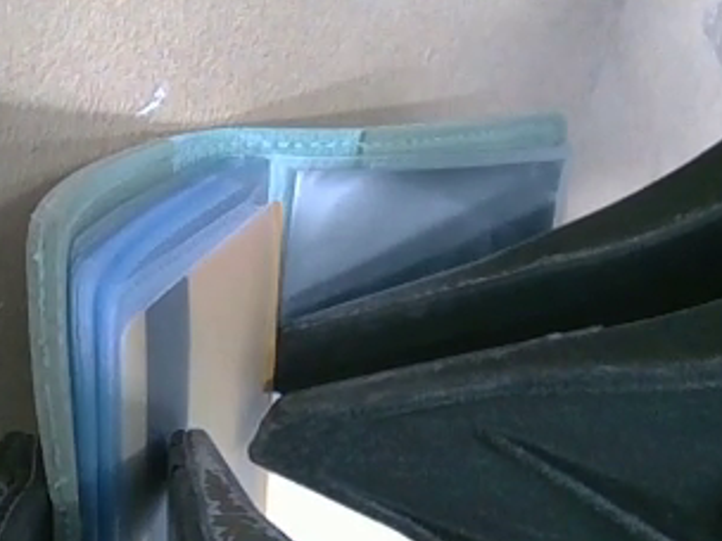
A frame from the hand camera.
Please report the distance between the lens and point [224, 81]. 175 mm
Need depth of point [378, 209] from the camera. 200 mm
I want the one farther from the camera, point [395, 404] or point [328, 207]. point [328, 207]
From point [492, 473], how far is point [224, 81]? 79 mm
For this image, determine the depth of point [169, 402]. 146 mm
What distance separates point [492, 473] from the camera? 169 mm
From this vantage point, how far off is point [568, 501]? 171 mm
